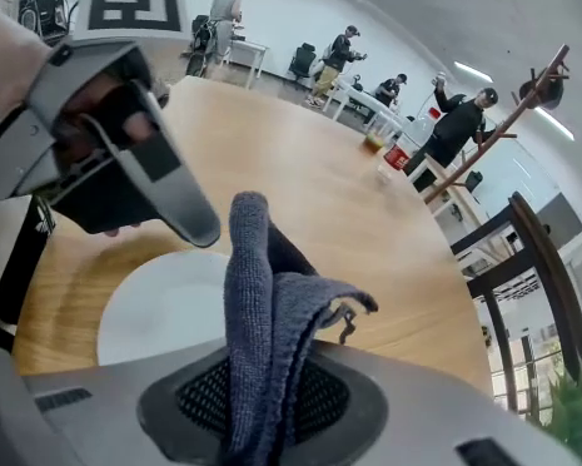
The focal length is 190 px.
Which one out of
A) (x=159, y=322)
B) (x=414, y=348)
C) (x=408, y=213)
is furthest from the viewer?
(x=408, y=213)

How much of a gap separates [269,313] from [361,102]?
3.99 meters

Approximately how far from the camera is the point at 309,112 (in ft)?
1.91

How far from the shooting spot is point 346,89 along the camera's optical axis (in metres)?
2.93

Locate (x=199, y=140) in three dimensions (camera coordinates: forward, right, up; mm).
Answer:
(271, -145, 153)

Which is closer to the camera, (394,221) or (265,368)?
(265,368)

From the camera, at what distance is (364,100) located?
9.761 feet

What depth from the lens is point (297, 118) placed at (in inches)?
19.51

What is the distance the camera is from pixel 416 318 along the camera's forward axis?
0.818 feet

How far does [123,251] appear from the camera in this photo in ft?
0.45

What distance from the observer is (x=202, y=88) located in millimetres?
407

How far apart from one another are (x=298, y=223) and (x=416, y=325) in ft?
0.76

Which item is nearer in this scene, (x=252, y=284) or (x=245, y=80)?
(x=252, y=284)

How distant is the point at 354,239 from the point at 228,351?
248 millimetres

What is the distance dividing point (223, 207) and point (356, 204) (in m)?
0.24

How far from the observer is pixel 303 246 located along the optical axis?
0.23 metres

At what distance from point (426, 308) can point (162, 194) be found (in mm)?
378

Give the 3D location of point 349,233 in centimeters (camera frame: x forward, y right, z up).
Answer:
(28.8, 9.0, -0.1)

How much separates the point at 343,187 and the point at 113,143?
1.160 feet

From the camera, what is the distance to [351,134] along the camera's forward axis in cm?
61.3

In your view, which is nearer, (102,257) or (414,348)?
(102,257)

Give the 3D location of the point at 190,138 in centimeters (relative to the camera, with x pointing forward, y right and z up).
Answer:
(26.7, -15.9, 15.8)

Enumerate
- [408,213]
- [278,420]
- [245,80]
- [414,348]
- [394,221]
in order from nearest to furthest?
[278,420], [414,348], [394,221], [408,213], [245,80]
